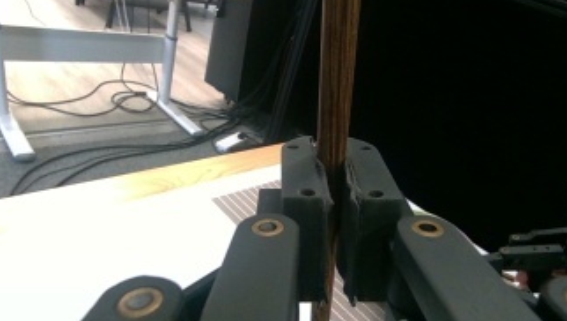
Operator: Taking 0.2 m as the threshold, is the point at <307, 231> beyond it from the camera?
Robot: no
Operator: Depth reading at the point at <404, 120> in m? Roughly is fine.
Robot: roughly 1.5 m
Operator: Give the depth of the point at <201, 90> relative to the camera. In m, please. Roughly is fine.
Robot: roughly 2.6 m
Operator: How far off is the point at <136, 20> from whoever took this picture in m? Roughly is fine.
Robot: roughly 3.3 m
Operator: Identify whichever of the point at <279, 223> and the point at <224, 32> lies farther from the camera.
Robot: the point at <224, 32>
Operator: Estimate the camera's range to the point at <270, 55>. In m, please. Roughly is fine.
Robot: roughly 1.9 m
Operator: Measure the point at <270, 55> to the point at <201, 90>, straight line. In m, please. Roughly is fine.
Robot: roughly 0.8 m
